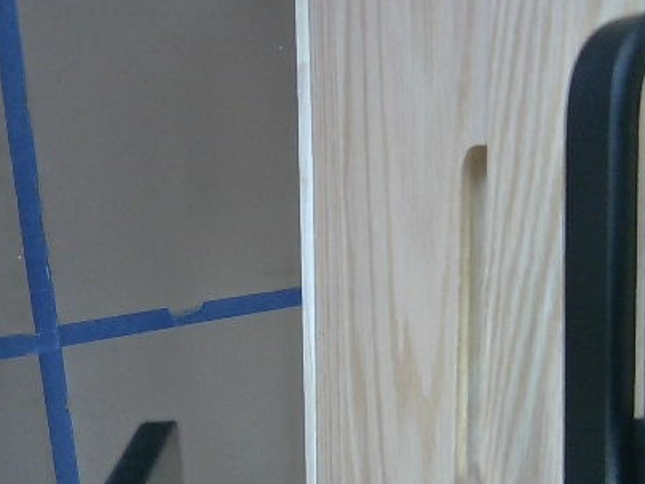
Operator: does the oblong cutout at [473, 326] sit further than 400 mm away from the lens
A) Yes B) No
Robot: B)
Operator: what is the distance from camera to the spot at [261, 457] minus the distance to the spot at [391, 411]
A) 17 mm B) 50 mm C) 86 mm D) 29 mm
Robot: C)
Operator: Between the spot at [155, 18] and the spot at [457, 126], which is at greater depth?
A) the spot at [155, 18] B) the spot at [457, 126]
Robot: A)
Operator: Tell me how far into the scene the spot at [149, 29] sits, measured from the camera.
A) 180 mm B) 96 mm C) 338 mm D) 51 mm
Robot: C)
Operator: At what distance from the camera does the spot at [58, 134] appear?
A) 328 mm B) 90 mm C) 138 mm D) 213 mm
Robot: A)
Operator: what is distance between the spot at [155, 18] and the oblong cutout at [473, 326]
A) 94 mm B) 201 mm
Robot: B)
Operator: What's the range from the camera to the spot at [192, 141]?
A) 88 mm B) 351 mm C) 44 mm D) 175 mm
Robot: B)
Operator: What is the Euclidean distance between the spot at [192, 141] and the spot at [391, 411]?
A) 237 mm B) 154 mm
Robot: B)
